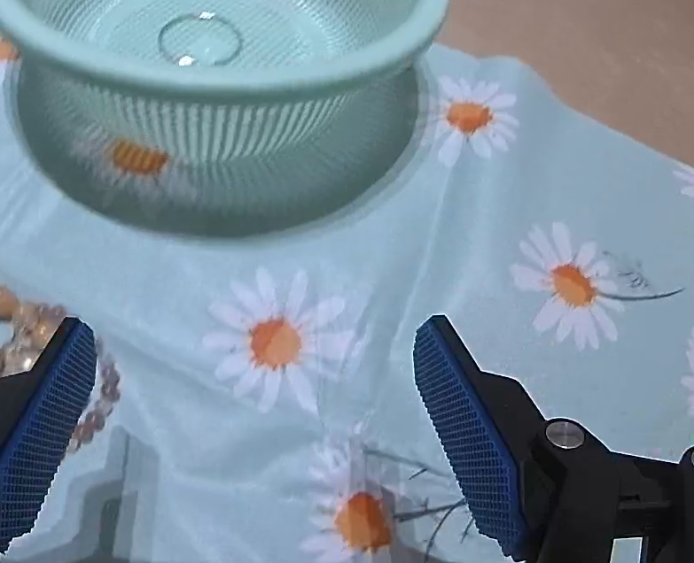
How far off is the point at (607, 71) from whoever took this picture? 33 centimeters
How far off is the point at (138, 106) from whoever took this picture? 17 centimeters
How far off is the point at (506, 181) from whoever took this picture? 25 centimeters
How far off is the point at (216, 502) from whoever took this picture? 17 centimeters
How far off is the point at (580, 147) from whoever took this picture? 28 centimeters
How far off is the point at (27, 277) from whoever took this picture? 18 centimeters
